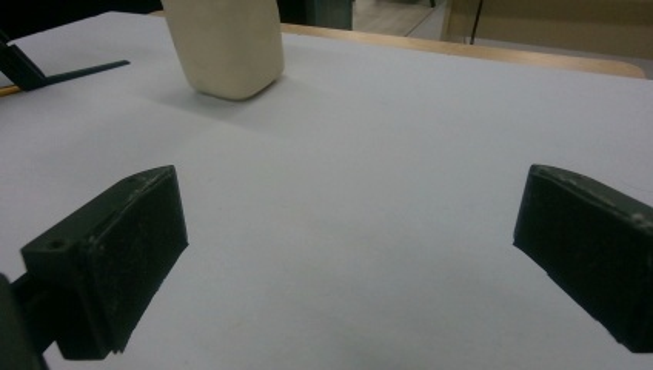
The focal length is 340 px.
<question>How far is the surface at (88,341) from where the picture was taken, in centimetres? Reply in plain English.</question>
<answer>Depth: 6.1 centimeters.</answer>
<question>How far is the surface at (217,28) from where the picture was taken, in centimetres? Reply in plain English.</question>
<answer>Depth: 27.0 centimeters.</answer>
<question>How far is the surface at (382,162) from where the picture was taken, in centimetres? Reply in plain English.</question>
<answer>Depth: 24.0 centimeters.</answer>
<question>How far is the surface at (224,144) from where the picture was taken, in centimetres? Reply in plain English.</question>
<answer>Depth: 27.0 centimeters.</answer>
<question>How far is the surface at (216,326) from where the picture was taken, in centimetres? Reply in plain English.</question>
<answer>Depth: 15.6 centimeters.</answer>
